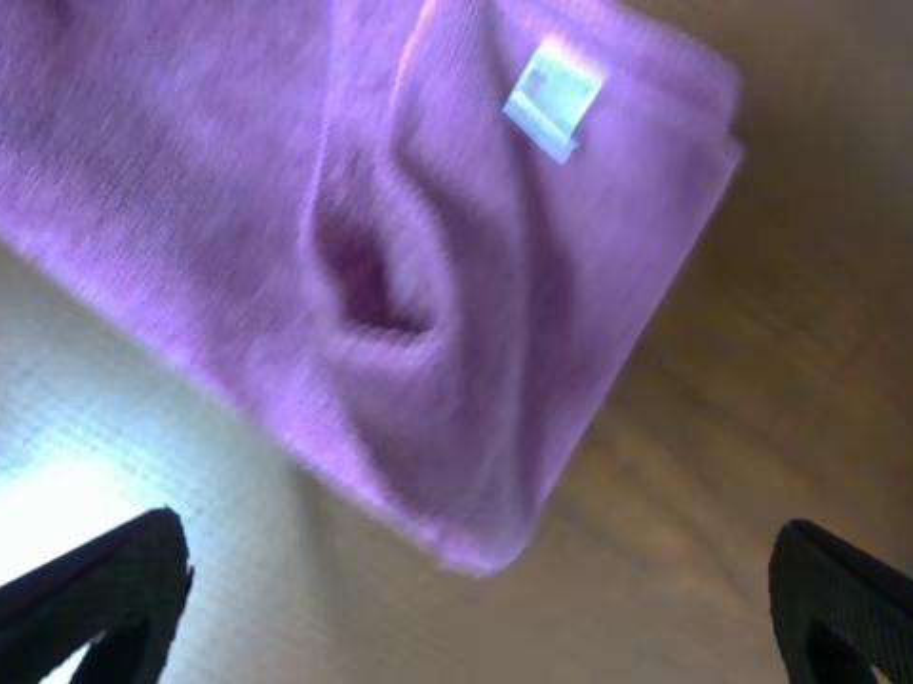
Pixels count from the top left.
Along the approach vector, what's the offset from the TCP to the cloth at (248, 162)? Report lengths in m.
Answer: 0.099 metres forward.
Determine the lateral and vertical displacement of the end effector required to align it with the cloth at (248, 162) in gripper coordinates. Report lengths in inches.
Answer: Go 2.4 inches left and 1.8 inches up.
